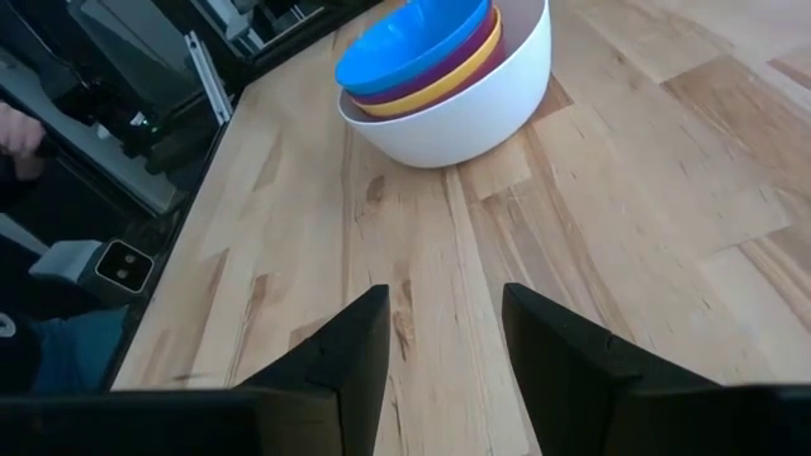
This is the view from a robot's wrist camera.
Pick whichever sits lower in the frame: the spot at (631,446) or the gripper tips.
the spot at (631,446)
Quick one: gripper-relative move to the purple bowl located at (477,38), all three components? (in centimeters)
2.9 cm to the right, 7.6 cm up, 16.5 cm forward
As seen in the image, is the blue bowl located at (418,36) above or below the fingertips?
above
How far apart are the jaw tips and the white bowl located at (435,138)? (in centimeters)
~15.8 cm
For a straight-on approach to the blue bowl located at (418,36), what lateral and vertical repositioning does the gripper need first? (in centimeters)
0.3 cm to the left, 8.5 cm up
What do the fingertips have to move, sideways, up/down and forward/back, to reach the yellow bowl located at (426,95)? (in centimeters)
0.0 cm to the left, 4.5 cm up, 15.9 cm forward
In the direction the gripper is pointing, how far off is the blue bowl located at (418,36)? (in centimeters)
~25.9 cm
